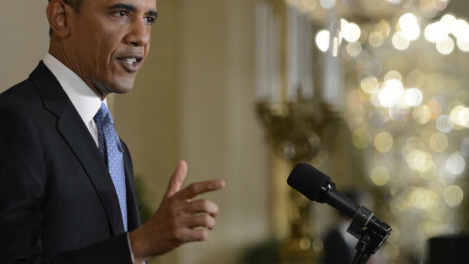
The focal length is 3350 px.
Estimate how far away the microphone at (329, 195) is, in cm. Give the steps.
Edge pixels: (291, 170), (389, 235)
True size parallel to the image plane ≈ 17.8 cm
Apparent size = sqrt((389 - 291)^2 + (235 - 170)^2) = 118 px
Depth = focal length * true size / apparent size = 3350 * 17.8 / 118 = 505.3 cm
